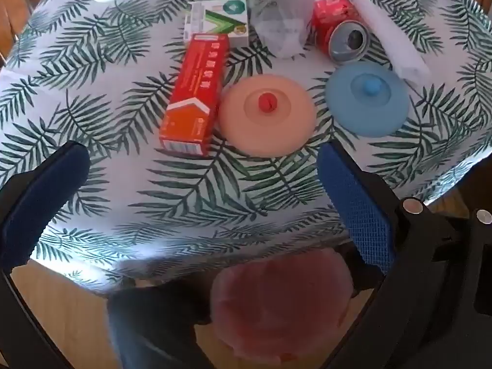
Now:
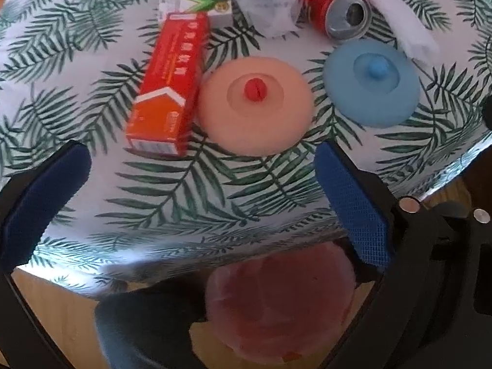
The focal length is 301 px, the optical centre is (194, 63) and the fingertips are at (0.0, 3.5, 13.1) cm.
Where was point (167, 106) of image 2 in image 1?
[195, 114]
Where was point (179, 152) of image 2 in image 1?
[203, 152]
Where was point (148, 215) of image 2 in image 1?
[174, 205]
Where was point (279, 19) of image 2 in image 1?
[289, 43]
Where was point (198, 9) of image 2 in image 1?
[220, 31]
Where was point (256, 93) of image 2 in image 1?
[268, 105]
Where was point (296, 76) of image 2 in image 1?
[302, 92]
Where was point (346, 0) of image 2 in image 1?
[348, 28]
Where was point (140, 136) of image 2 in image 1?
[171, 138]
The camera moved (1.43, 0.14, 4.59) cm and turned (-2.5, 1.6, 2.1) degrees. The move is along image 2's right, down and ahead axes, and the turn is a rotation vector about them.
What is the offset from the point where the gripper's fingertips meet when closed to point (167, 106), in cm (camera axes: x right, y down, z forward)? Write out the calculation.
Same point in image 1: (195, 114)
Lens distortion: small
With the camera's turn undone = (195, 114) rotated by (2.5, -1.6, -2.1) degrees = (188, 101)
Shift in x = 188 - 167 = 21 px
Pixels from centre = 188 - 194 = -6 px
Depth = (focal length · move right - pixels from centre · move ahead) / shift = (301 · 1.43 - (-6) · 4.59) / 21 = (430.43 - (-27.54)) / 21 = 457.97 / 21 = 21.8 cm
Right of the camera = (x - centre x) · depth / focal length = (167 - 194) · 21.8 / 301 = -2.0 cm
Down from the camera = (y - centre y) · depth / focal length = (106 - 63) · 21.8 / 301 = 3.1 cm
Offset = (right, down, depth) - fingertips = (-2.0, 3.1, 21.8) - (0.0, 3.5, 13.1) = (-2.0, -0.4, 8.7) cm
Would closing now pinch that exact spot? no
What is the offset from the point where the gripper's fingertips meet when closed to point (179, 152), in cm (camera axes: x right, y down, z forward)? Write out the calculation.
Same point in image 1: (203, 152)
Lens distortion: small
With the camera's turn undone = (203, 152) rotated by (2.5, -1.6, -2.1) degrees = (198, 138)
Shift in x = 198 - 179 = 19 px
Pixels from centre = 198 - 194 = 4 px
Depth = (focal length · move right - pixels from centre · move ahead) / shift = (301 · 1.43 - 4 · 4.59) / 19 = (430.43 - 18.36) / 19 = 412.07 / 19 = 21.7 cm
Right of the camera ≈ -1.1 cm
Down from the camera ≈ 6.6 cm
Offset = (right, down, depth) - fingertips = (-1.1, 6.6, 21.7) - (0.0, 3.5, 13.1) = (-1.1, 3.1, 8.6) cm
Would closing now pinch that exact spot? no
